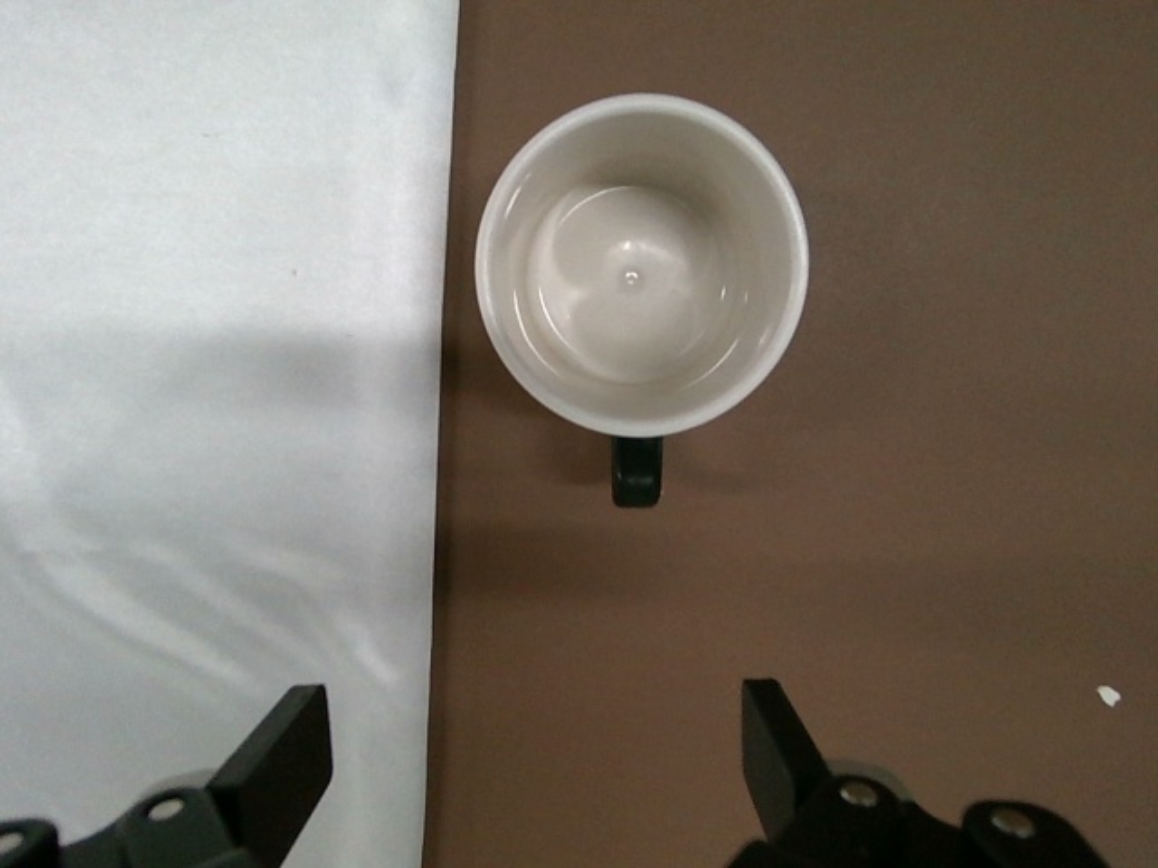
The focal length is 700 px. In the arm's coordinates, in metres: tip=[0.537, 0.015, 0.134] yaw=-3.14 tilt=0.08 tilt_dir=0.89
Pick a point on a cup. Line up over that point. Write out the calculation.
Cup: at (641, 254)
Where the gripper would land: (571, 516)
Gap right in the image ≈ 0.029 m
Gap up in the image ≈ 0.110 m
Image right, in the arm's axes = (cos(yaw), sin(yaw)) = (cos(-3.14), sin(-3.14)) = (-1.000, -0.002)
Image up, in the arm's axes = (-sin(yaw), cos(yaw)) = (0.002, -1.000)
Move = gap right × image right + gap up × image up = 0.029 × (-1.000, -0.002) + 0.110 × (0.002, -1.000) = (-0.029, -0.110) m
New position = tip + move = (0.537, 0.015) + (-0.029, -0.110) = (0.508, -0.095) m
Distance to move = √((-0.029)² + (-0.110)²) = 0.114 m
Lined up before moving (within 0.02 m)? 0.114 ≥ 0.02, so no
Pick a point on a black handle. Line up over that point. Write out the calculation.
Black handle: at (637, 456)
Where the gripper would land: (571, 516)
Gap right in the image ≈ 0.026 m
Gap up in the image ≈ 0.039 m
Image right, in the arm's axes = (cos(yaw), sin(yaw)) = (cos(-3.14), sin(-3.14)) = (-1.000, -0.002)
Image up, in the arm's axes = (-sin(yaw), cos(yaw)) = (0.002, -1.000)
Move = gap right × image right + gap up × image up = 0.026 × (-1.000, -0.002) + 0.039 × (0.002, -1.000) = (-0.026, -0.039) m
New position = tip + move = (0.537, 0.015) + (-0.026, -0.039) = (0.511, -0.024) m
Distance to move = √((-0.026)² + (-0.039)²) = 0.047 m
Lined up before moving (within 0.02 m)? 0.047 ≥ 0.02, so no
